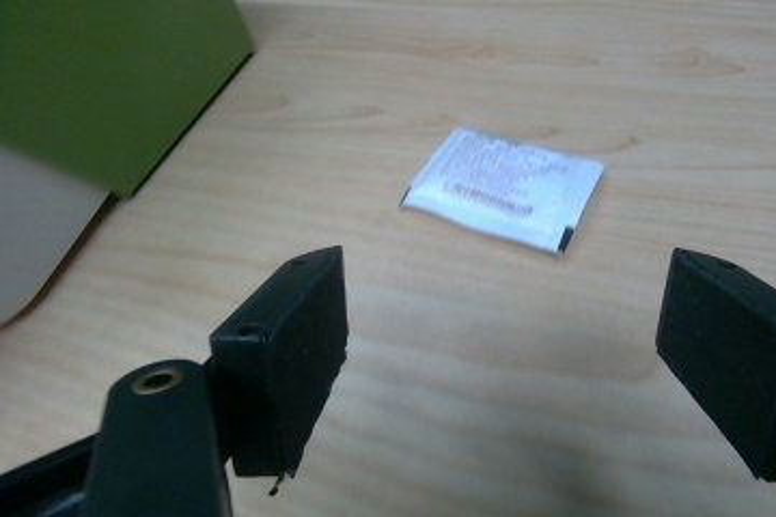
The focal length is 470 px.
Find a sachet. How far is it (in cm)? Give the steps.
Location: (503, 190)
Edges: (428, 163), (583, 209)
Size in the image = √((583 − 428)² + (209 − 163)²) = 162 px
Actual size ≈ 6.4 cm
Distance = focal length × actual size / size in the image = 470 × 6.4 / 162 = 18.6 cm
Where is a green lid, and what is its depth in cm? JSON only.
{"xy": [106, 74], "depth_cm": 17.8}
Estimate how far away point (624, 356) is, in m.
0.140
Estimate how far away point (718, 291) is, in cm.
8.1
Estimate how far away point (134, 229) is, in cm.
18.7
